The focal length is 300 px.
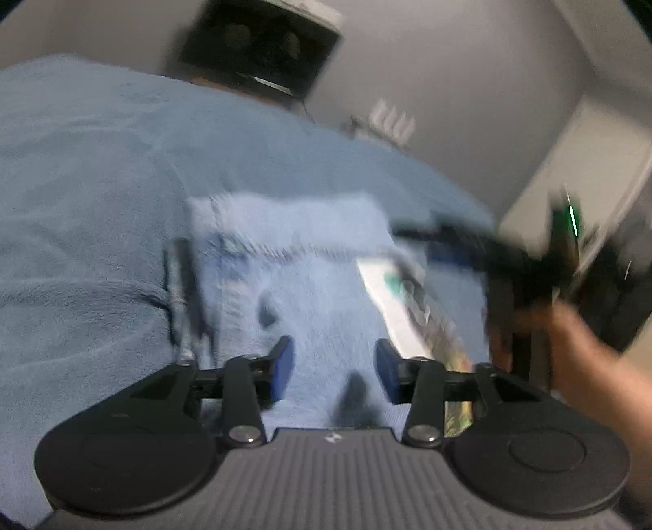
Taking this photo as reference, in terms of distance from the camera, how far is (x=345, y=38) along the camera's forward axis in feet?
4.59

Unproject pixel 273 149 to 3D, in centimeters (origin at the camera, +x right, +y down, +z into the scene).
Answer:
(-11.9, -25.5, 56.8)

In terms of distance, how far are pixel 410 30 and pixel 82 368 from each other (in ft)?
6.98

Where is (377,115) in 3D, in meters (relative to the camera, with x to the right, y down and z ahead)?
(0.283, -1.032, 1.763)

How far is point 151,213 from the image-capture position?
0.26 meters

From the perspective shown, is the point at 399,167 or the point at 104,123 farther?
the point at 399,167

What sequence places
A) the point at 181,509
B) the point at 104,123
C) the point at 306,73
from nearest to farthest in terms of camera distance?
the point at 181,509 < the point at 104,123 < the point at 306,73

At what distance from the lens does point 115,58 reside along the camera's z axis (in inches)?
41.67

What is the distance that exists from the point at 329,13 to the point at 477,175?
1.65 m

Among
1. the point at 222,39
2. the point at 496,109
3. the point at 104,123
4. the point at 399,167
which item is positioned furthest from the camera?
the point at 496,109

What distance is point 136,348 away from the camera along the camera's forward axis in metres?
0.17

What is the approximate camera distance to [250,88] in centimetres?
138.4

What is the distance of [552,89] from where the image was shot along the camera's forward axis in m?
1.74

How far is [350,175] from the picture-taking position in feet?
2.23

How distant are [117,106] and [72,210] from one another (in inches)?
14.63

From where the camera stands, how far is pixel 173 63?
1208 millimetres

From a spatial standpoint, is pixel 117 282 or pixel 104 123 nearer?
pixel 117 282

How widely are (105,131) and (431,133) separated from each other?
2038 millimetres

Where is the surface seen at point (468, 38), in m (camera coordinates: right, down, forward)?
(0.916, -1.613, 1.459)

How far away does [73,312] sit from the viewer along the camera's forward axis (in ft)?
0.51

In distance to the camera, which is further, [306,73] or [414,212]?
[306,73]

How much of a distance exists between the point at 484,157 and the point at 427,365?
2.51 meters

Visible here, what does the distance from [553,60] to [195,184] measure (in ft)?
9.44
